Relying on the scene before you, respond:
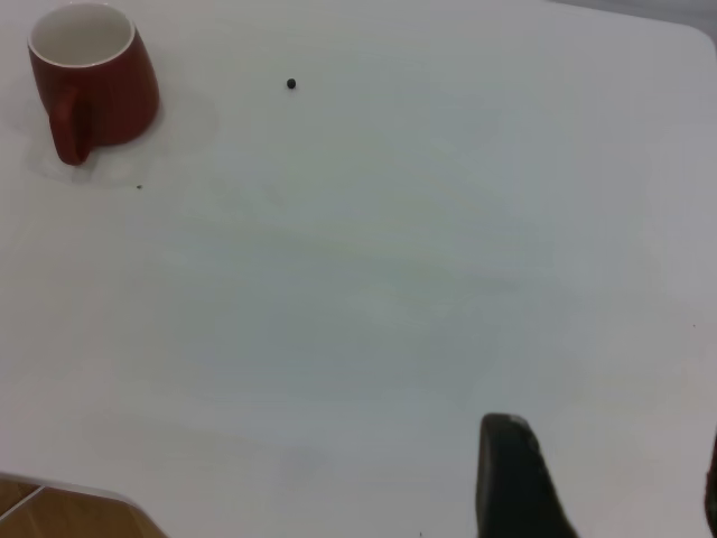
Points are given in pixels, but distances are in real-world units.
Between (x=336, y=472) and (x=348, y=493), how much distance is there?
16mm

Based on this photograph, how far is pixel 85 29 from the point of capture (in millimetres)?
544

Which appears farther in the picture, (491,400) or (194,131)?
(194,131)

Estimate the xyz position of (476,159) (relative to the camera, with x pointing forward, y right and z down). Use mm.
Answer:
(587, 107, -99)

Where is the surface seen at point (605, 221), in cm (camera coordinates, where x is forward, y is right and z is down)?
(55.8, 20.6, -4.4)

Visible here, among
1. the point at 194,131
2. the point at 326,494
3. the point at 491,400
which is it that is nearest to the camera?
the point at 326,494

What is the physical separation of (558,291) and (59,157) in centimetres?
40.5

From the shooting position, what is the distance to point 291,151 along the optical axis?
1.914ft

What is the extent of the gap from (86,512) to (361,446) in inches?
6.89

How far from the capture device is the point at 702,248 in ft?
1.80

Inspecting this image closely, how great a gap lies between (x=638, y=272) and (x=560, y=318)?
0.259 ft

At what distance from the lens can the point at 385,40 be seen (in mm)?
660

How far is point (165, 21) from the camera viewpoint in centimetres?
66.1

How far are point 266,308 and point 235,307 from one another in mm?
22

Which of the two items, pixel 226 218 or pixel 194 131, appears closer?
pixel 226 218

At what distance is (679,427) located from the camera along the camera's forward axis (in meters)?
0.47

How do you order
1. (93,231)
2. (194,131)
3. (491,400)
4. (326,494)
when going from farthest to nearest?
(194,131)
(93,231)
(491,400)
(326,494)

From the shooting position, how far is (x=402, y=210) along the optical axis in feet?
1.82

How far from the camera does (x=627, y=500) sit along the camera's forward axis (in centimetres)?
44.1

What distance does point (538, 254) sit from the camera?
21.18 inches

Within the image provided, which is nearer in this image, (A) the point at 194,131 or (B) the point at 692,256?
(B) the point at 692,256

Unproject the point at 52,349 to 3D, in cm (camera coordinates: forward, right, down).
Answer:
(48.0, -21.0, 5.2)

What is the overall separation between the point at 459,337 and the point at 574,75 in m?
0.31
